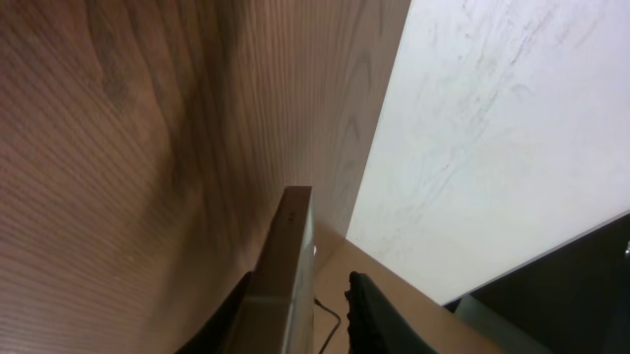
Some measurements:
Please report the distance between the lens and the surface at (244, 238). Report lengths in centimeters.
Roughly 39.2 cm from the viewpoint.
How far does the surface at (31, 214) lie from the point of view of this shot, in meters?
About 0.155 m from the camera.
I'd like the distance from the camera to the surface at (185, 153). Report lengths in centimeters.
Maybe 22.0 cm.
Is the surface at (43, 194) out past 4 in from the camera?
yes
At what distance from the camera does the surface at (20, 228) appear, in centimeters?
I'd say 15.5 cm.
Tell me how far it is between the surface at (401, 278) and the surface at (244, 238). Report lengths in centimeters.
75.8 cm
